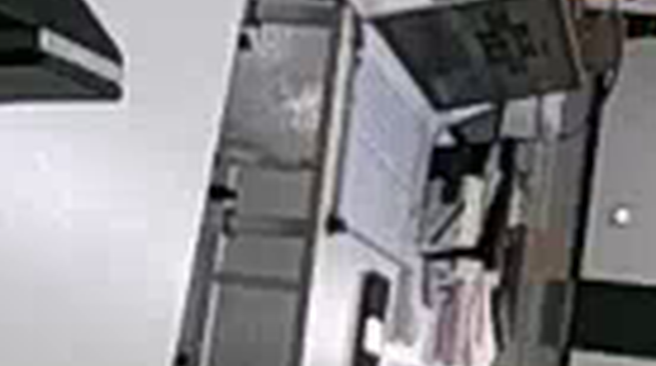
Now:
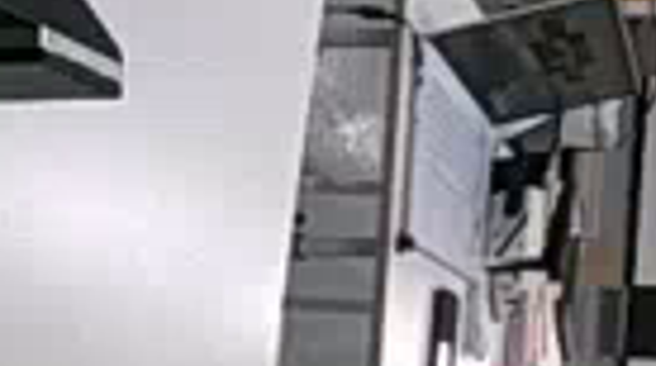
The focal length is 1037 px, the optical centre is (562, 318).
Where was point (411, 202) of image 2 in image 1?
[343, 184]
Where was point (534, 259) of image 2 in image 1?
[469, 247]
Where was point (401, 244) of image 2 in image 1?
[331, 226]
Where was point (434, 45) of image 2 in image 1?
[376, 27]
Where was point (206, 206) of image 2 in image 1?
[113, 181]
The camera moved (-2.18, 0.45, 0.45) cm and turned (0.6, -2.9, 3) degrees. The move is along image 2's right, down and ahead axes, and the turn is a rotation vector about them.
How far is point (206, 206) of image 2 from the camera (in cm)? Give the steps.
Match in image 1: (113, 181)
Lens distortion: small
Without the rotation = (113, 181) rotated by (-0.6, 2.9, -3) degrees = (168, 217)
Parallax in x = 168 - 206 = -38 px
Pixels from centre = 168 - 562 = -394 px
Depth = (focal length * move right - pixels from centre * move ahead) / parallax = (1037 * (-2.18) - (-394) * 0.45) / (-38) = (-2260.66 - (-177.3)) / (-38) = -2083.36 / (-38) = 54.8 cm
